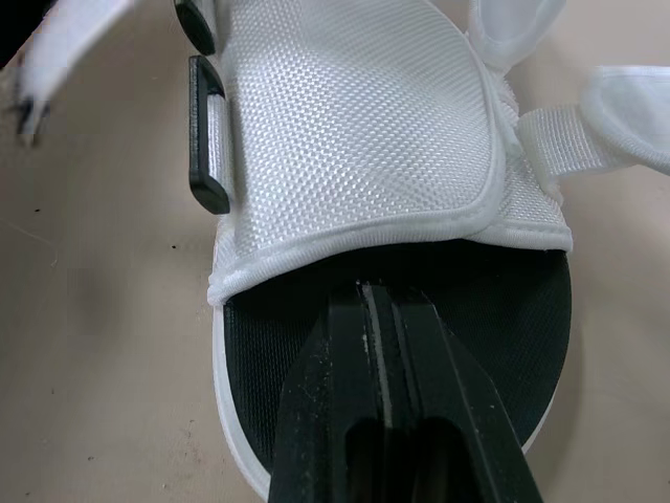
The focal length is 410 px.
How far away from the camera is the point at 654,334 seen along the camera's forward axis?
130 mm

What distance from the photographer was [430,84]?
108 mm

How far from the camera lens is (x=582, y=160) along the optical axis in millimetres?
109

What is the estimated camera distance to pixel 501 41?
0.397 feet

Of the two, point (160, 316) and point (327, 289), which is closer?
point (327, 289)

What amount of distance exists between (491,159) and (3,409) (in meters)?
0.136

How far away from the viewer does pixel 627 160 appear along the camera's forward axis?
0.341ft

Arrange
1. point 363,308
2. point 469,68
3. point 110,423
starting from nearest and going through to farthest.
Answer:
1. point 363,308
2. point 110,423
3. point 469,68

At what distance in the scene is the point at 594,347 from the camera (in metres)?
0.126

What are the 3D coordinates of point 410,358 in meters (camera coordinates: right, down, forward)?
(0.012, 0.017, 0.063)

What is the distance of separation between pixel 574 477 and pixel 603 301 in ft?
0.197

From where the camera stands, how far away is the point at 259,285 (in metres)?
0.095

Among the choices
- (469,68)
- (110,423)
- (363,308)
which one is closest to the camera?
(363,308)

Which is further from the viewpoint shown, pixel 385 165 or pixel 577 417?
pixel 577 417

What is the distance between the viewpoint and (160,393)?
0.103m

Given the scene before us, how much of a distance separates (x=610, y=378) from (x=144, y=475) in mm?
130

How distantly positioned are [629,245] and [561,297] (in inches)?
2.53

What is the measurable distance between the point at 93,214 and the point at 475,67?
12.8cm

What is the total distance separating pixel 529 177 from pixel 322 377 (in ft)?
0.287

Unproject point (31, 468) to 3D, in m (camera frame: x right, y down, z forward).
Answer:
(-0.070, 0.049, 0.092)

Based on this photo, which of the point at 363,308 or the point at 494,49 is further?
the point at 494,49

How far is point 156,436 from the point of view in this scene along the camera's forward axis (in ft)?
0.321

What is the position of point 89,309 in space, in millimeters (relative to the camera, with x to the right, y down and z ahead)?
(-70, 16, 114)
